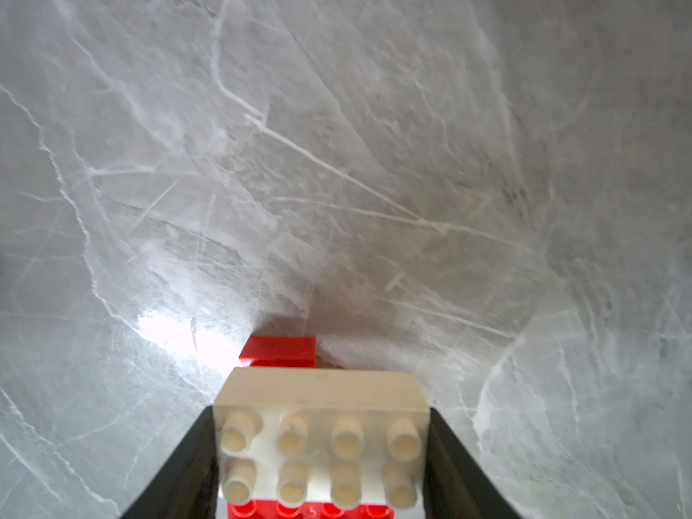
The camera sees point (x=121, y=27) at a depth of 4.3 inches.
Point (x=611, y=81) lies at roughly 5.0 inches from the camera.
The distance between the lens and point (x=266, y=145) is 4.8 inches.
